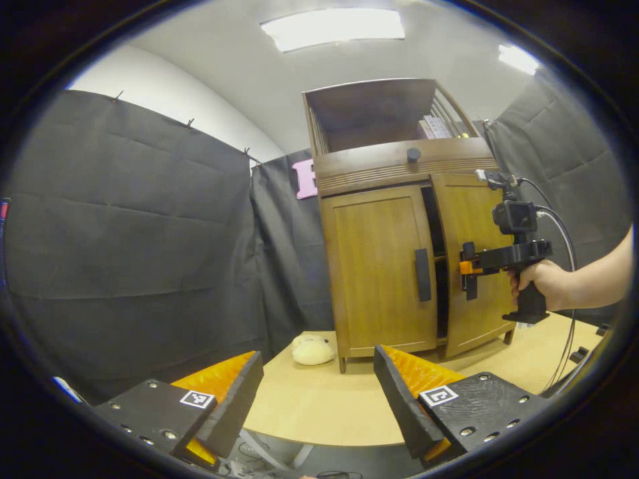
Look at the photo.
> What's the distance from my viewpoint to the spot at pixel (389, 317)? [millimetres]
Roughly 563 mm.
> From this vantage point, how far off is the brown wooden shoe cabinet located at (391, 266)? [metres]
The brown wooden shoe cabinet located at (391, 266) sits about 0.578 m away.
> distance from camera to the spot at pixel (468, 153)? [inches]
That's 20.6 in.
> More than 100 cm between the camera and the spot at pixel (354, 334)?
No
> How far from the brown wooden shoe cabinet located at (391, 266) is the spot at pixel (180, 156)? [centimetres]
Close to 136.4 cm.
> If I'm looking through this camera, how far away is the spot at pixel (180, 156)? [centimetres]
About 104.4 cm from the camera.
